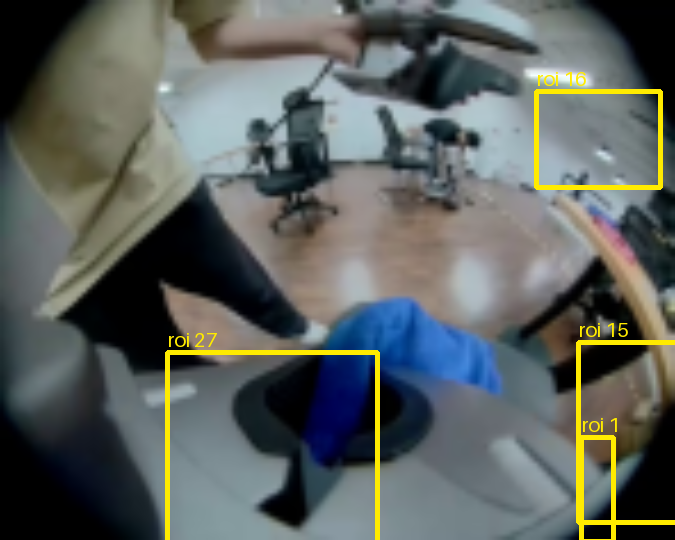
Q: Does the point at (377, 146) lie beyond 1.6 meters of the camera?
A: Yep
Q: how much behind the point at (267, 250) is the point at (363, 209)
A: Approx. 0.33 meters
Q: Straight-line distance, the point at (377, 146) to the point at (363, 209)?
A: Approx. 2.11 meters
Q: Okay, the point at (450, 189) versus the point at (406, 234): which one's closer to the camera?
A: The point at (406, 234)
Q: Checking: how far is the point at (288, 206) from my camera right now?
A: Approx. 1.55 meters
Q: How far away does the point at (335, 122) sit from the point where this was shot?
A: Approx. 1.89 meters
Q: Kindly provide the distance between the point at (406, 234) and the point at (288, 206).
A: Approx. 1.18 meters
